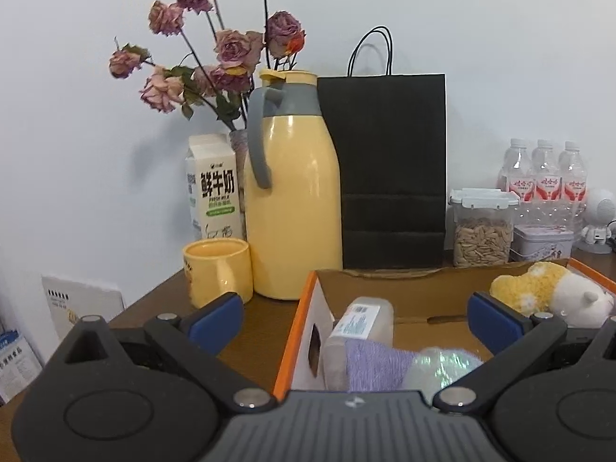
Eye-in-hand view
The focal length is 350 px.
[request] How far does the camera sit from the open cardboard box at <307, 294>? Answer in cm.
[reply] About 32.4 cm.
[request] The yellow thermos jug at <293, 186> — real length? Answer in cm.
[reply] About 30.8 cm.
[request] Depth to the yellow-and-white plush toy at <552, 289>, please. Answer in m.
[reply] About 0.317 m.
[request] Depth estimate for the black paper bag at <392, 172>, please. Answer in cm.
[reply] About 57.5 cm.
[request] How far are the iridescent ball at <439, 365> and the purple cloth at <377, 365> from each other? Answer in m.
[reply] About 0.046 m.
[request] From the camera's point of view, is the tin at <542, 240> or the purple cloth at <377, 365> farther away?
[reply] The tin.
